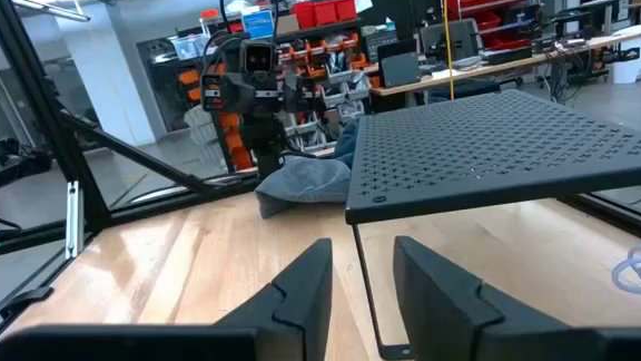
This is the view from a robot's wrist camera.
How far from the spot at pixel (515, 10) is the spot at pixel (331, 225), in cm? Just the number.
409.1
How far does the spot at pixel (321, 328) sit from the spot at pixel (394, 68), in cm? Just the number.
298.9
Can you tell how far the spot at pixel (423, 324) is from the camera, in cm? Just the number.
8.0
